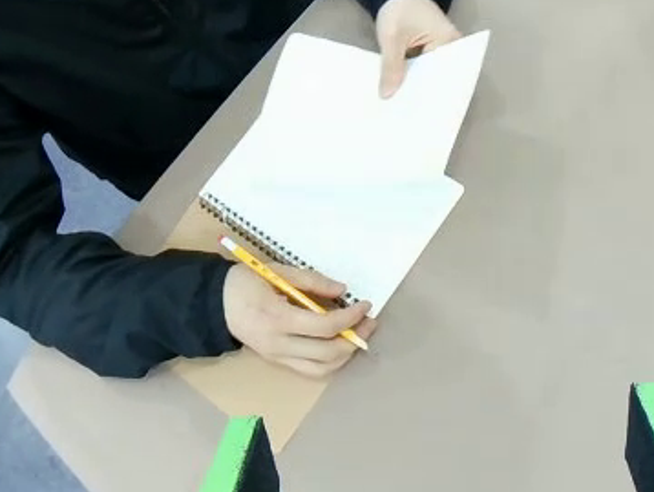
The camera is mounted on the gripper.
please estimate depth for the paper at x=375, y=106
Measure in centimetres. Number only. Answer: 57.7
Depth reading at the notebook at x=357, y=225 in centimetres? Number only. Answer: 57.6
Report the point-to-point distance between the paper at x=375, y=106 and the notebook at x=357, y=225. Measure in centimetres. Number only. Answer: 10.7
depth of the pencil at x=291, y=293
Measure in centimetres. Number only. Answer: 52.0
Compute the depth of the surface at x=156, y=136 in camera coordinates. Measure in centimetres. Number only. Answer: 68.2
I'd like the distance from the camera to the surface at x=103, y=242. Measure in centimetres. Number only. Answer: 60.3
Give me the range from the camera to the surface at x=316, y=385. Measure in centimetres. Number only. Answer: 55.0
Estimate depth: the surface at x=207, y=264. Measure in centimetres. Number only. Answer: 54.4
